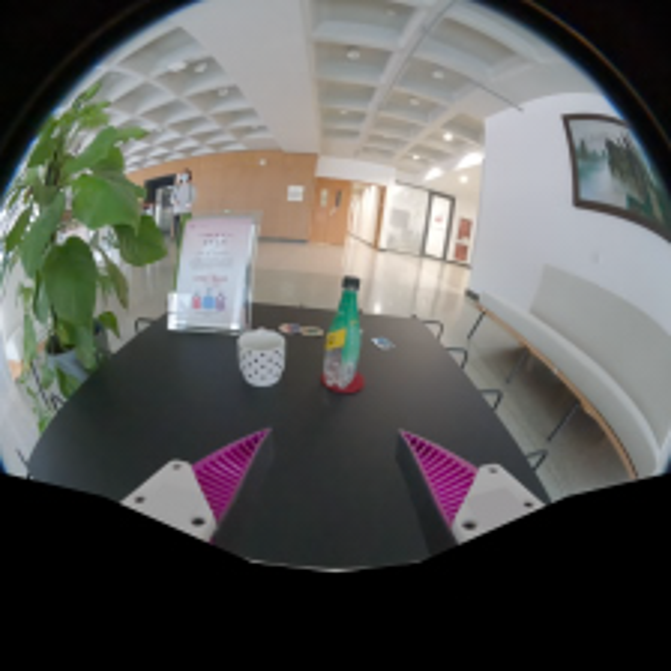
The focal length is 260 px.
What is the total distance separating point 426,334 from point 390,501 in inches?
25.16

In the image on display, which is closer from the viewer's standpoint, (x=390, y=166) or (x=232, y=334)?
(x=232, y=334)

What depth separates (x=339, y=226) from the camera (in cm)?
661.2

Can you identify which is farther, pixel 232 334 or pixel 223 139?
pixel 223 139

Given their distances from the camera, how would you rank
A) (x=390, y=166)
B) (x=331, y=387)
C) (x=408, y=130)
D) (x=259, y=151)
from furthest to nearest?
(x=390, y=166)
(x=259, y=151)
(x=408, y=130)
(x=331, y=387)

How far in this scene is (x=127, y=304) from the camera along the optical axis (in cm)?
66.4

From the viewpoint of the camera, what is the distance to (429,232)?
20.256 ft

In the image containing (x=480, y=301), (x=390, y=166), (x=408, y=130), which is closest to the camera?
(x=480, y=301)

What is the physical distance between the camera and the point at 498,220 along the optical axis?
258.3 cm

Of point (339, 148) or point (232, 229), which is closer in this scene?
point (232, 229)

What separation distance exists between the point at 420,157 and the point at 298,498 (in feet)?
24.068

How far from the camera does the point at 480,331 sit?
7.341 feet

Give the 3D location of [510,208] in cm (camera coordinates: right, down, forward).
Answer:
(208.6, -150.9, 231.2)

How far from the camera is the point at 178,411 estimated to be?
1.194 ft

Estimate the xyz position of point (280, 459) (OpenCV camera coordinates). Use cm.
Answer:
(-7.6, 17.1, 32.5)

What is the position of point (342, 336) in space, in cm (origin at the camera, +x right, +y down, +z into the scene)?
(1.2, 0.4, 45.2)

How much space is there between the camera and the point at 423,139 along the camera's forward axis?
13.907ft

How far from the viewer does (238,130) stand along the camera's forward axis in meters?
4.332

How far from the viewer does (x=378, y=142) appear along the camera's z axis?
498.3cm

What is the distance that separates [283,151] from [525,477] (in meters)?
7.775

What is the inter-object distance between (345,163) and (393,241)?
258.0 centimetres

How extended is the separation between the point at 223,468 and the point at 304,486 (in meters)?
0.232

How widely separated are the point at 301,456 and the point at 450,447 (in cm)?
24.3
